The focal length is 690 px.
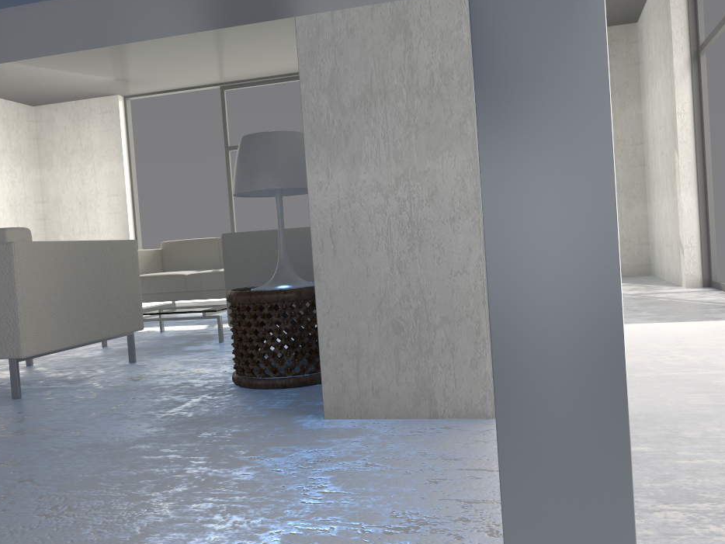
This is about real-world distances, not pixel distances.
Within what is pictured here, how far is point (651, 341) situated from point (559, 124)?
8.56 feet

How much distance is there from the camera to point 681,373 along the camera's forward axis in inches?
87.5

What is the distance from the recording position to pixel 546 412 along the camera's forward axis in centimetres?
54

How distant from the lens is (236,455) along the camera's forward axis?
1.68m

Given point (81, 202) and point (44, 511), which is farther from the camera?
point (81, 202)

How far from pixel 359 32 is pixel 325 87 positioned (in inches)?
6.9

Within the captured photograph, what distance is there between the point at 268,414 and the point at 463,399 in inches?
23.9

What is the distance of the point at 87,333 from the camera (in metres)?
2.95

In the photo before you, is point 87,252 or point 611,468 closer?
point 611,468

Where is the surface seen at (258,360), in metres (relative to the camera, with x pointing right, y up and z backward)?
(-0.37, -0.32, -2.49)

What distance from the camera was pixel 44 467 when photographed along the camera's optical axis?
1700 mm

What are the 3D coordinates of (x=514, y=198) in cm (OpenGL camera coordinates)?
(12, 6, -54)

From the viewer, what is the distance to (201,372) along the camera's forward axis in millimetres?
2921

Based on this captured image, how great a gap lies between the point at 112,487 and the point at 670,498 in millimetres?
1130

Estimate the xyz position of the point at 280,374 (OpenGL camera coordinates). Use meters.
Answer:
(-0.29, -0.36, -2.46)

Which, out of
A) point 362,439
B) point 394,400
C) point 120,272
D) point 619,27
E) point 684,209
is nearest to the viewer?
point 362,439

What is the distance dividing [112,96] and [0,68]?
152 cm

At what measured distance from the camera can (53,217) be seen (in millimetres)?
8604

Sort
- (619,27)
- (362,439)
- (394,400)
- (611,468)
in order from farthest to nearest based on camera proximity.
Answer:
(619,27) → (394,400) → (362,439) → (611,468)

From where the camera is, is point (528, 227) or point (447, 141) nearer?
point (528, 227)

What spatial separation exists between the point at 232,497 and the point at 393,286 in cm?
74

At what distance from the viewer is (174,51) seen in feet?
22.0

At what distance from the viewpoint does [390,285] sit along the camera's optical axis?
1895mm
